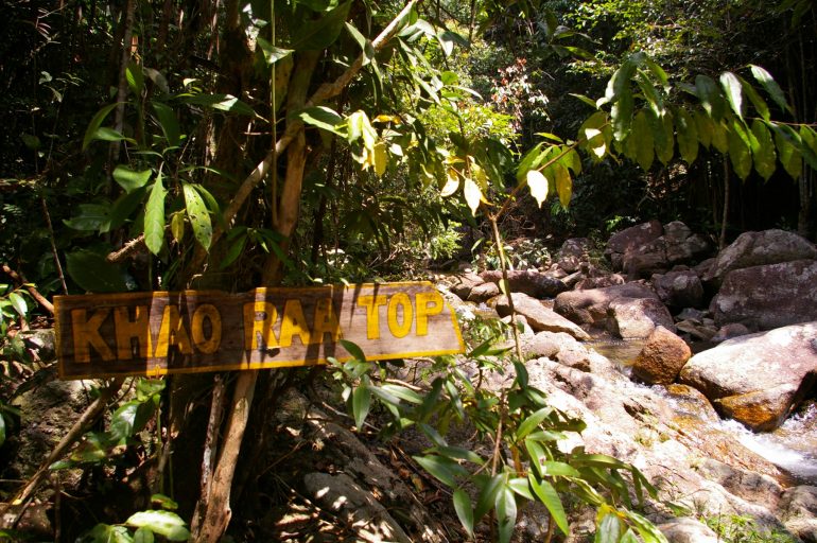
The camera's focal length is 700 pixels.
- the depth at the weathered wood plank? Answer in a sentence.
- Seen from the camera, the weathered wood plank lies at a depth of 1.68 meters.
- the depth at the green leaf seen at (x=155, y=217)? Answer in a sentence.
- Seen from the camera, the green leaf seen at (x=155, y=217) lies at a depth of 1.41 meters.
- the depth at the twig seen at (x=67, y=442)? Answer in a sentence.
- Seen from the camera, the twig seen at (x=67, y=442) lies at a depth of 1.67 meters.
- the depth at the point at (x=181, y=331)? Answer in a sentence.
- Seen from the camera, the point at (x=181, y=331) lies at a depth of 1.63 meters.
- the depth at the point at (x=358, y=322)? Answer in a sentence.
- Seen from the camera, the point at (x=358, y=322) lies at a depth of 1.79 meters.
